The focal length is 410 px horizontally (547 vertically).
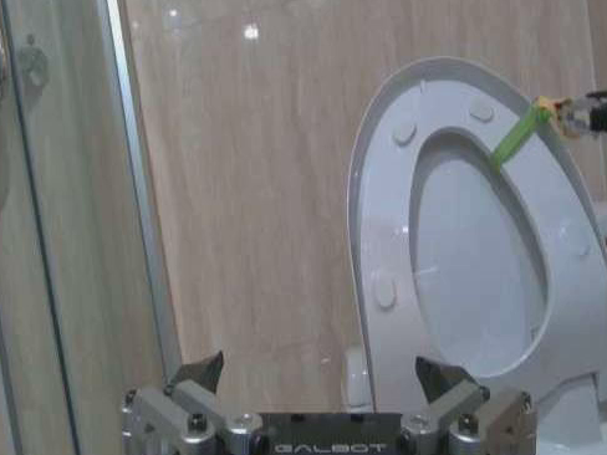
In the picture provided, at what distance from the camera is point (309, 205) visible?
3.188ft

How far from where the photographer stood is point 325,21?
967mm

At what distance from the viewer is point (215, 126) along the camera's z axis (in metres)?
0.97

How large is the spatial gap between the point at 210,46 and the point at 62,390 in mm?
643

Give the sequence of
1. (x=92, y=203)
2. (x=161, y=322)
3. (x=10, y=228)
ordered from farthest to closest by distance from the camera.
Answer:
(x=161, y=322), (x=92, y=203), (x=10, y=228)

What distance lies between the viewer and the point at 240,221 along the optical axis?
3.190 ft

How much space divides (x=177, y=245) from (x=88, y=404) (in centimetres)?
37.3

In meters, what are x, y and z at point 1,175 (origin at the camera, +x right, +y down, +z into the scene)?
(-0.428, -0.055, 0.571)

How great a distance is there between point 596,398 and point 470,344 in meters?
0.19

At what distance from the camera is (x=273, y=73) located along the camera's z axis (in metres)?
0.97

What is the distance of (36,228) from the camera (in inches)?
24.35

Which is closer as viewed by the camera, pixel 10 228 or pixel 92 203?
pixel 10 228

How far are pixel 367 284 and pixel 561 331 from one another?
300 mm

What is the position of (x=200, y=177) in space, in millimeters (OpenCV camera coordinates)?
(-248, -91, 973)

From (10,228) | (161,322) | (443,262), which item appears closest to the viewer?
(10,228)

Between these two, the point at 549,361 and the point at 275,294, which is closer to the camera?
the point at 549,361

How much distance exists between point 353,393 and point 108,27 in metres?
0.81

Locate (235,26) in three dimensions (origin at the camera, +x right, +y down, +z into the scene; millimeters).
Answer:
(-163, -358, 968)

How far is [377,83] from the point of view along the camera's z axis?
970 mm

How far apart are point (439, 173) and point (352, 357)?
1.092 ft

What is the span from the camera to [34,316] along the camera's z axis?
0.59 meters

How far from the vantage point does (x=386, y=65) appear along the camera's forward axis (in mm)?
969

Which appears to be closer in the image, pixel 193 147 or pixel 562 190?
pixel 562 190
